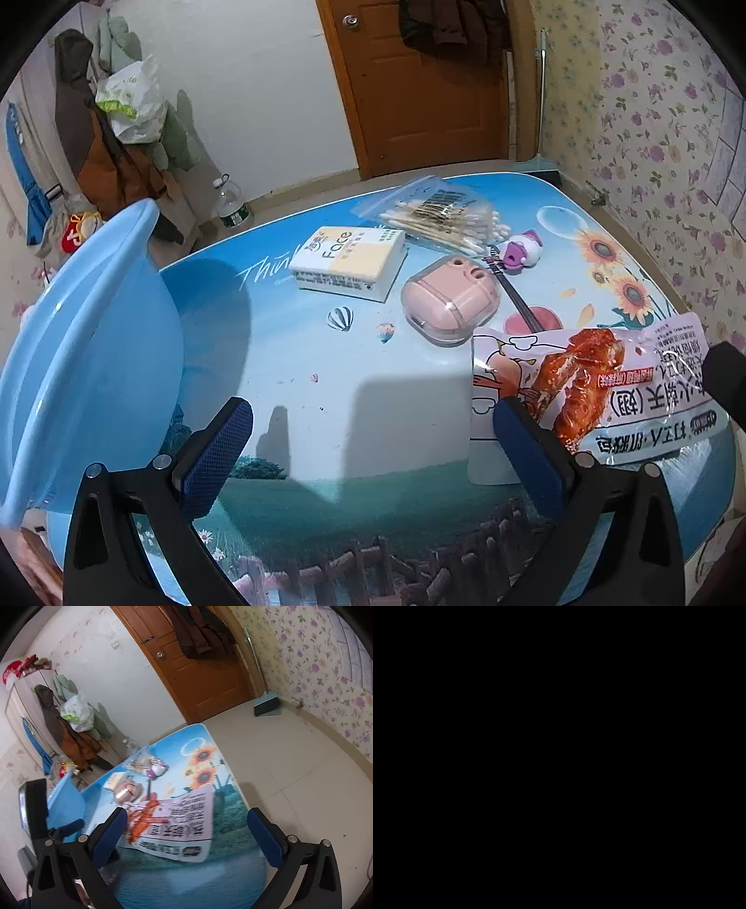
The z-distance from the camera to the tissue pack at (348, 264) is 0.164 metres.
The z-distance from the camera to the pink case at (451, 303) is 0.127 metres.
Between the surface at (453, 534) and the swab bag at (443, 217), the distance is 0.176 metres.
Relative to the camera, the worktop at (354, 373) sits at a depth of 0.143 metres.
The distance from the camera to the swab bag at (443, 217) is 0.175 metres.
